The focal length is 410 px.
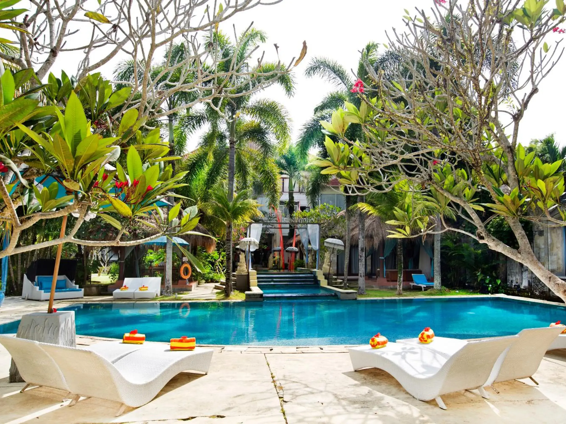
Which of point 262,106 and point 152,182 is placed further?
point 262,106

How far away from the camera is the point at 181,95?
1493 cm

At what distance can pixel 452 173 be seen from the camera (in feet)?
14.6

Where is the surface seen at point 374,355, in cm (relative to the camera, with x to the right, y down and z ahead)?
(105, 165, 480)

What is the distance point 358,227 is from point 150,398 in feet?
53.8

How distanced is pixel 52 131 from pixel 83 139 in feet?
1.86

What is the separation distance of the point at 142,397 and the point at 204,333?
5.77 metres

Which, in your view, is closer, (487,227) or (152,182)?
(152,182)

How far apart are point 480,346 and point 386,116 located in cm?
228

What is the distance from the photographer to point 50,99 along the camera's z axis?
118 inches

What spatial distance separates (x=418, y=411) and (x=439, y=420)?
224 mm

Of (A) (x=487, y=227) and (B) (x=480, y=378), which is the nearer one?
(B) (x=480, y=378)

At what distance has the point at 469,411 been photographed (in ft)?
12.6

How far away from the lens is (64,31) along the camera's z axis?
3083 mm

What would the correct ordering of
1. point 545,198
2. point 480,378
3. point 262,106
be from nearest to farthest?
point 545,198 < point 480,378 < point 262,106

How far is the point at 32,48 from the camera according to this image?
3565mm

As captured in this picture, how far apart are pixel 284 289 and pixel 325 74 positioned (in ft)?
30.9

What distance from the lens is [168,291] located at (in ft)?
48.6

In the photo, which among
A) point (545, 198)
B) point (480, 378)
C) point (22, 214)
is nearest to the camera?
point (545, 198)

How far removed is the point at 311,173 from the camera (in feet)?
63.7

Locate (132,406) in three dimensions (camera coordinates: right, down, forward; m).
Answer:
(-1.34, 1.74, 3.66)

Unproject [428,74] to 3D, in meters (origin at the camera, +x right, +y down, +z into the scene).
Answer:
(1.21, -1.15, 3.49)

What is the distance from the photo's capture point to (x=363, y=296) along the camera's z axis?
1529cm
